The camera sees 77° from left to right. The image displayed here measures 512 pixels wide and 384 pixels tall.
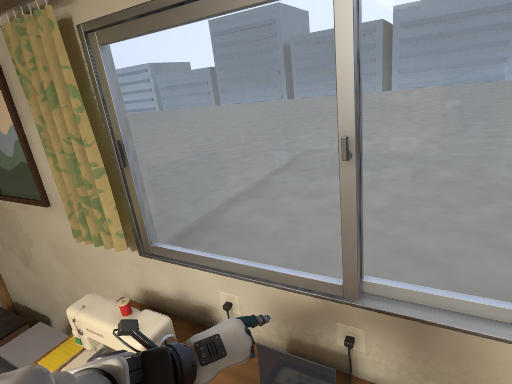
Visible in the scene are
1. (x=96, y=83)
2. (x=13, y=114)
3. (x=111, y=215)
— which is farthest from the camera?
(x=13, y=114)

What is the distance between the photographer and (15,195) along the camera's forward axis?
165.1 centimetres

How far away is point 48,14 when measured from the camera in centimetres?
94.6

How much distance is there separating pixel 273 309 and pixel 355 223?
0.426 meters

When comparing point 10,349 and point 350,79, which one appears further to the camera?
point 10,349

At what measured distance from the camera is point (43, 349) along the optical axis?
4.644 feet

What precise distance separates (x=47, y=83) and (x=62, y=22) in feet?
0.671

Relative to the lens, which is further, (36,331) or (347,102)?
(36,331)

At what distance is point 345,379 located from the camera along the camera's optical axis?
951mm

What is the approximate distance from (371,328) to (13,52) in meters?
1.443

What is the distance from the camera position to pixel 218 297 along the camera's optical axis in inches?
45.23

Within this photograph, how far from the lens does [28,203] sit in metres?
1.579

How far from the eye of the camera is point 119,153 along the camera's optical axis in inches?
44.71

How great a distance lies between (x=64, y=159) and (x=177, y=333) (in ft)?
2.554

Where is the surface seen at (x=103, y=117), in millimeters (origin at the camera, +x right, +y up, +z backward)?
(-532, 260, -1115)

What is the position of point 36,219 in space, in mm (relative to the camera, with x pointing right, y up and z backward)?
(-1132, -142, -1648)

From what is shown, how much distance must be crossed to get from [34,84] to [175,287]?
0.881 metres

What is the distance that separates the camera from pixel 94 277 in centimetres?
155.8

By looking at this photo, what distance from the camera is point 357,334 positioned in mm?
902

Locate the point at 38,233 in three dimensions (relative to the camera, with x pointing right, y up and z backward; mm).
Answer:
(-1153, -220, -1695)

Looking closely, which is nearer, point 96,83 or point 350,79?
point 350,79

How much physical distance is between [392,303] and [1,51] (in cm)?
168.4

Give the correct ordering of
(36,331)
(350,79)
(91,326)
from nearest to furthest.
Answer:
(350,79) < (91,326) < (36,331)
